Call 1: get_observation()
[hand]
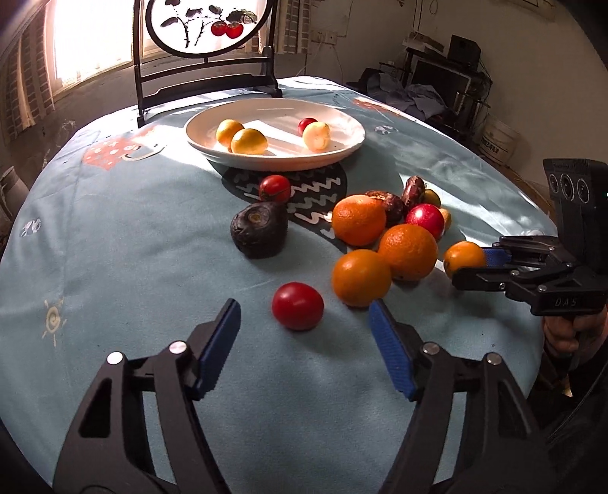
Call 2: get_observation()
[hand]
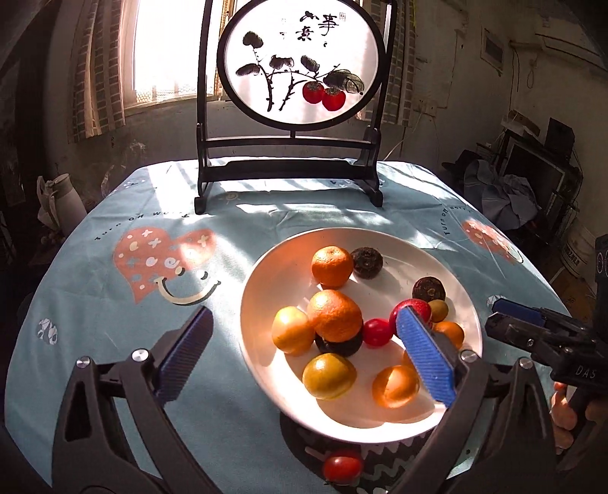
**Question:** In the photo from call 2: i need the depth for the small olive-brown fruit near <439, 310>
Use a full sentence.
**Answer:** The photo places the small olive-brown fruit near <439, 310> at a depth of 0.207m.

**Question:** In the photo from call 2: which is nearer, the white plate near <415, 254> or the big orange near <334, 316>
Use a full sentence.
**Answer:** In the depth comparison of the white plate near <415, 254> and the big orange near <334, 316>, the closer one is the big orange.

